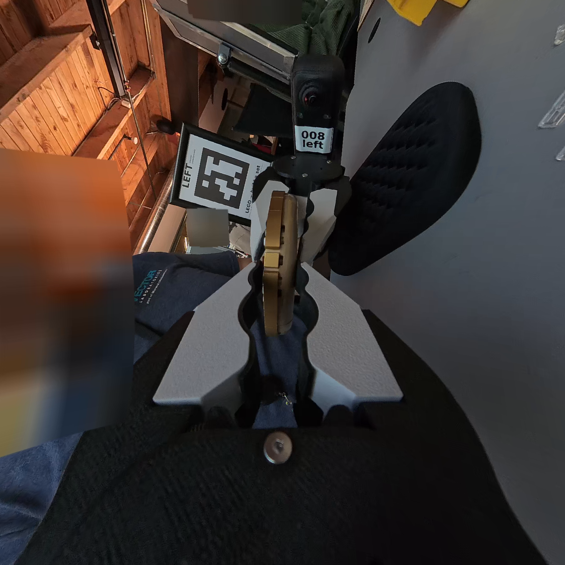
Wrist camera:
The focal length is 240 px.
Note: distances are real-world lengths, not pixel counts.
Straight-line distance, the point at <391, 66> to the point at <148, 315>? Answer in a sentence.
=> distance from the point at <391, 66> to the point at <148, 315> is roughly 18.5 inches
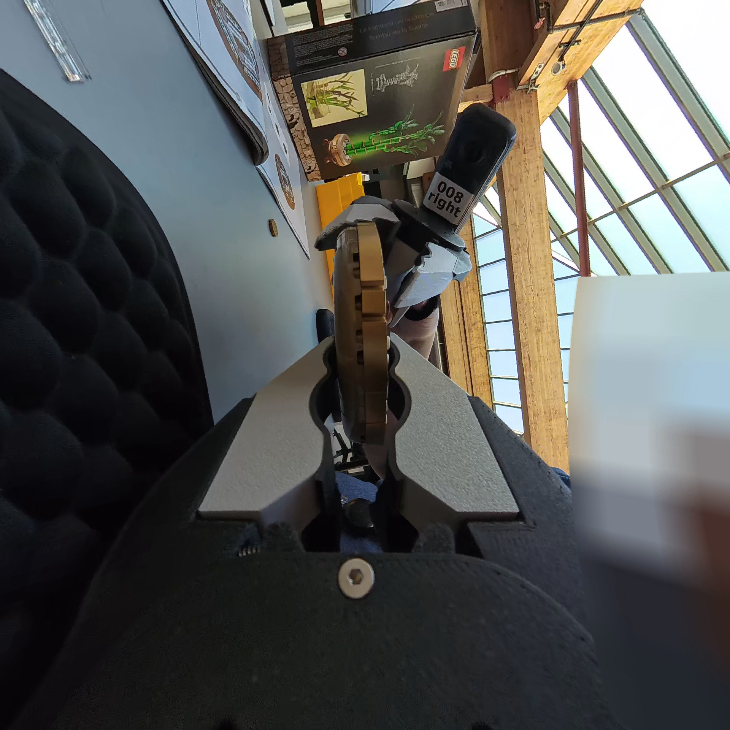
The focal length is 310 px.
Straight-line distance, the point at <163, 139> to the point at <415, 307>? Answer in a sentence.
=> distance from the point at <163, 139> to the point at <415, 307> is roughly 7.6 inches
